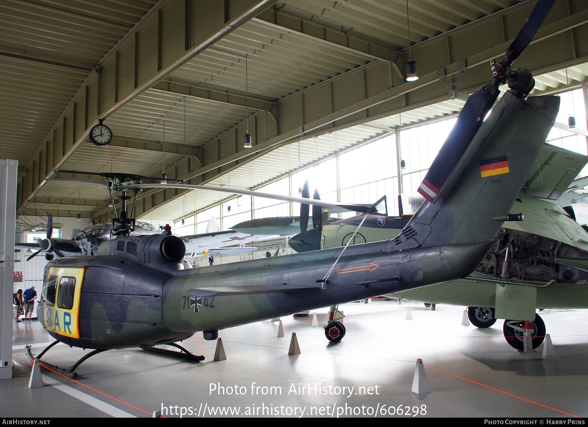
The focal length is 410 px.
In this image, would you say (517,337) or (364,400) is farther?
(517,337)

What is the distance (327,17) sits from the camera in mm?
11422

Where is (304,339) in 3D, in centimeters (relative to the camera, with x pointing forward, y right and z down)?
(1066, 27, 328)

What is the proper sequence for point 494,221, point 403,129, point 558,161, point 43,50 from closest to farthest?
point 494,221
point 558,161
point 43,50
point 403,129

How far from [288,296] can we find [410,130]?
57.6 feet

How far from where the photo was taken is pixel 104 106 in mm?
12547

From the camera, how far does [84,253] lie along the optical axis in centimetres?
1142

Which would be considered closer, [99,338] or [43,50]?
[99,338]

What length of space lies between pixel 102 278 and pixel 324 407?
4.26 metres

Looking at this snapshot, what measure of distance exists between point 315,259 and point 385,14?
844 cm

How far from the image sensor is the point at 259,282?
6117 millimetres

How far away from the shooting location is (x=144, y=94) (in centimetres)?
1584

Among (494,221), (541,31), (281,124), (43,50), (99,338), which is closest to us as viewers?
(494,221)

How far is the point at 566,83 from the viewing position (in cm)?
1628

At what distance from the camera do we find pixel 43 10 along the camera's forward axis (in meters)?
10.1

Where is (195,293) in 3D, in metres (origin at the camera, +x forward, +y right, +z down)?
(4.80, -1.16, 0.94)

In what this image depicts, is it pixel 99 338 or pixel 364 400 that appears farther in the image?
pixel 99 338

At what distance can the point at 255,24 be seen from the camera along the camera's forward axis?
11570mm

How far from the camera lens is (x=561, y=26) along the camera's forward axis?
9477 mm

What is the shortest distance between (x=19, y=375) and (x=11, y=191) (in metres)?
3.24

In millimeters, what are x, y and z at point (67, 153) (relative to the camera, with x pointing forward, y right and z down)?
(15719, -8707, -2304)

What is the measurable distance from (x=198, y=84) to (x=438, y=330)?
11.9 m

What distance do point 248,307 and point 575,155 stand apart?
6905 mm
